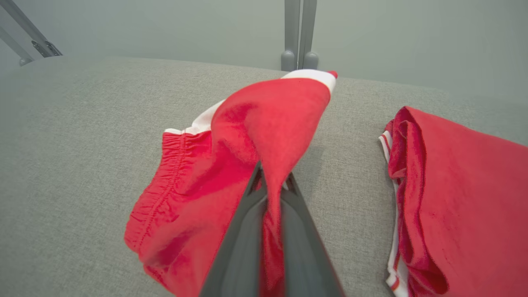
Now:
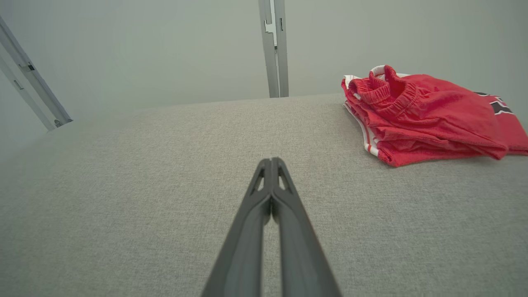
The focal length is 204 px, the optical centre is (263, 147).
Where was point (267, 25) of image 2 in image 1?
out of view
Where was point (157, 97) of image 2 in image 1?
[139, 27]
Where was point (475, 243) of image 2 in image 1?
out of view
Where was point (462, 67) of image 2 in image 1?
out of view
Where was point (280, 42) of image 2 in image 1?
out of view
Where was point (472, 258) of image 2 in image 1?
out of view
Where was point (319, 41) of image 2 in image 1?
out of view
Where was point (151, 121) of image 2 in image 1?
[97, 99]
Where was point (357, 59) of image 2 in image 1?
[425, 14]
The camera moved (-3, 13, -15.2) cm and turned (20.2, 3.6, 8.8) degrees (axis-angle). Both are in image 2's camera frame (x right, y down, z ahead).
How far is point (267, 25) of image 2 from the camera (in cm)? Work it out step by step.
In image 1: out of view, so can't triangulate
Depth ≈ 65.5 cm
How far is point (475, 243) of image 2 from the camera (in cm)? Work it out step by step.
In image 1: out of view, so can't triangulate
Depth ≈ 17.2 cm
